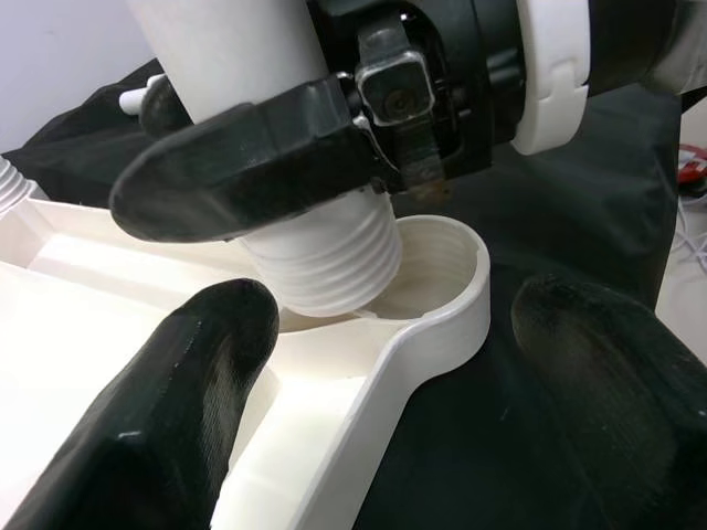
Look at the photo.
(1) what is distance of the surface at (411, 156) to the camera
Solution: 9.2 centimetres.
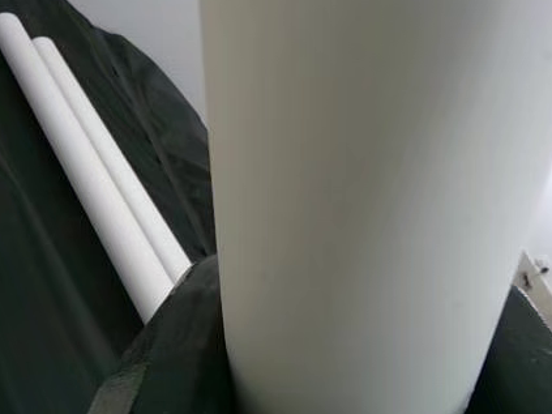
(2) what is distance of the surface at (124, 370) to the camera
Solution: 6.1 centimetres.
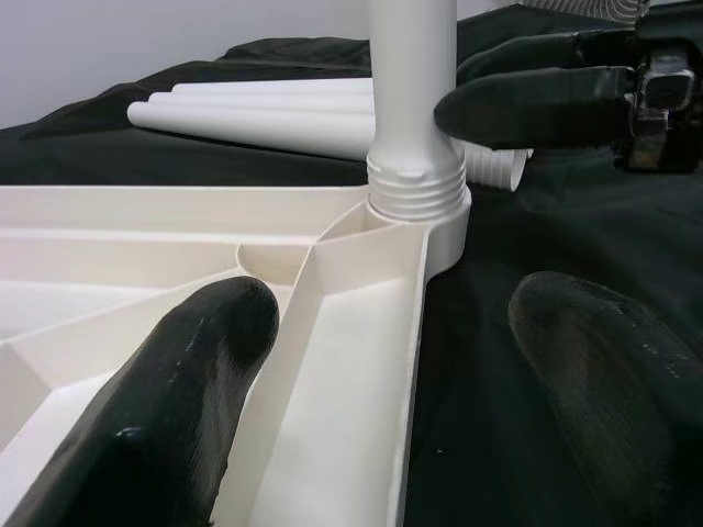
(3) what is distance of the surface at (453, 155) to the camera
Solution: 20.4 centimetres.
